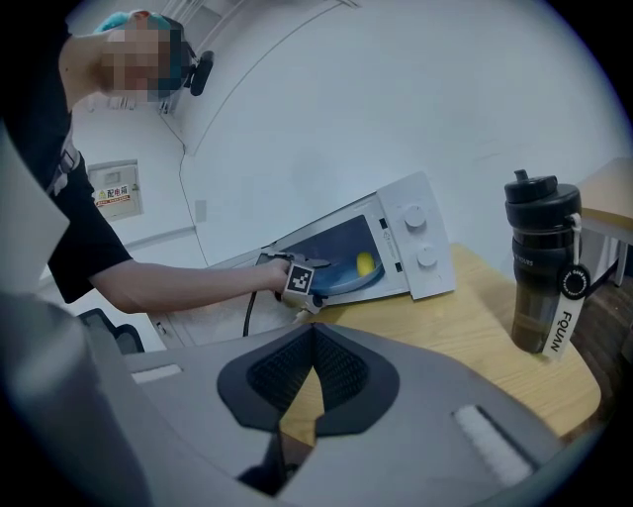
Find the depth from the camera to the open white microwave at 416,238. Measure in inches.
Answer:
Looks like 9.4 in.
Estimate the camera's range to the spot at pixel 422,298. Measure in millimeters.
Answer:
About 270 mm from the camera.
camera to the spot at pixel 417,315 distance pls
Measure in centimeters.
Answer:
About 23.7 cm from the camera.
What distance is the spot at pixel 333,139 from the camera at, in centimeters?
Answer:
Roughly 52.9 cm.
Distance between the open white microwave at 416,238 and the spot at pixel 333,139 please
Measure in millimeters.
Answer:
Roughly 536 mm in a straight line.
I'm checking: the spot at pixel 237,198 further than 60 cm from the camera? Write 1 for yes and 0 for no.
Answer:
1
